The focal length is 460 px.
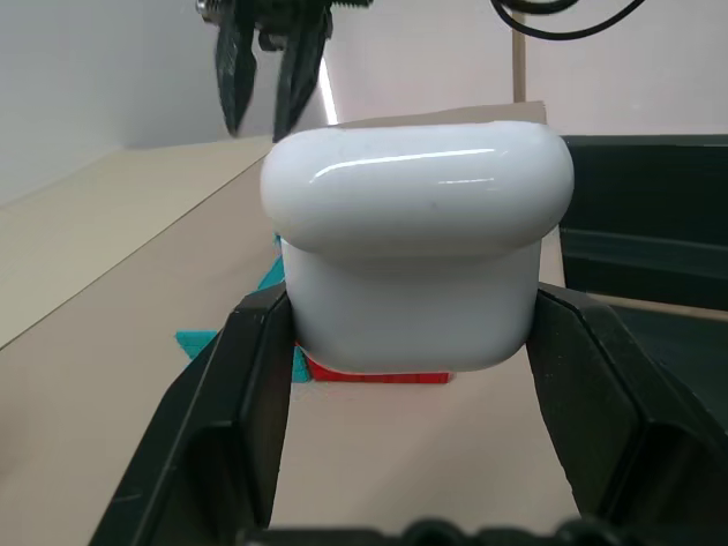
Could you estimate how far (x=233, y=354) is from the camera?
6.8 centimetres

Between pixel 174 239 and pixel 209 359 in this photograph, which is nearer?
pixel 209 359

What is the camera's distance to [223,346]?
7.0cm

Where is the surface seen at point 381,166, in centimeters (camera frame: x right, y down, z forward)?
(0.3, -1.6, 6.8)

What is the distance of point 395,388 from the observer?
0.22 m

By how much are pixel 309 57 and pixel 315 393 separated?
0.16m

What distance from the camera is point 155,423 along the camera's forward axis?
2.44 inches

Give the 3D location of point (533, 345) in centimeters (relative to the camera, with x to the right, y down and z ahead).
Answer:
(3.4, 1.5, 9.1)

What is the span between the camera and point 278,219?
0.232 feet

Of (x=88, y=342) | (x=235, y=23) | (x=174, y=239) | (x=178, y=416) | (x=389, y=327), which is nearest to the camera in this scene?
(x=178, y=416)

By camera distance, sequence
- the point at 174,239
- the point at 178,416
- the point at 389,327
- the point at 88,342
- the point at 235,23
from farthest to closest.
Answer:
the point at 174,239 > the point at 88,342 > the point at 235,23 > the point at 389,327 > the point at 178,416

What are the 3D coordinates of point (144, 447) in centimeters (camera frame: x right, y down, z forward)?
(-2.9, 2.3, 6.0)

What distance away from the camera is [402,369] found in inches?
3.54

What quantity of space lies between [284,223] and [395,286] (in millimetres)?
24

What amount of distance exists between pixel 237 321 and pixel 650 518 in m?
0.07

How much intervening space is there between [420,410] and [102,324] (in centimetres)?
24.9

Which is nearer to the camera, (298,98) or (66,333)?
(298,98)

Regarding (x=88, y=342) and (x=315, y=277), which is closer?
(x=315, y=277)

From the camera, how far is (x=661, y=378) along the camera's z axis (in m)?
0.06

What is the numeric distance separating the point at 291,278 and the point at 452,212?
0.03 metres

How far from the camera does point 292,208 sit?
0.07 metres

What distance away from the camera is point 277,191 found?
0.227ft
